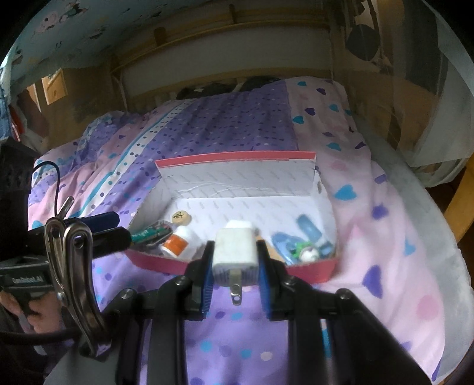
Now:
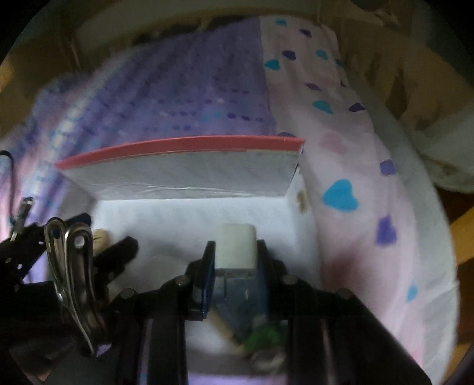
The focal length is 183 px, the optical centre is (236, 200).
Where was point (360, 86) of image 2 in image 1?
[366, 129]
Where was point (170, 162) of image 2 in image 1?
[247, 166]
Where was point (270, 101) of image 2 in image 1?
[298, 145]
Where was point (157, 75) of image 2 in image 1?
[212, 125]
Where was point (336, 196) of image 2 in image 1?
[343, 193]
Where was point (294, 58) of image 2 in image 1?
[313, 113]
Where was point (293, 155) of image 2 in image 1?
[311, 162]
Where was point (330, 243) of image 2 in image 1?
[340, 216]
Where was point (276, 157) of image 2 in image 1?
[303, 163]
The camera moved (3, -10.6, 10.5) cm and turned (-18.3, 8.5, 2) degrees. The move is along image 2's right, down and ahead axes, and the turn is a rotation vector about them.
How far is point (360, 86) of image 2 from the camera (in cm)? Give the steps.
Same point in image 1: (366, 129)
Lens distortion: too large to triangulate
Depth ~ 38.1 cm
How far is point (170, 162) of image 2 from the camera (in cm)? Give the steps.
Same point in image 1: (247, 166)
Lens distortion: too large to triangulate
Depth ~ 14.6 cm
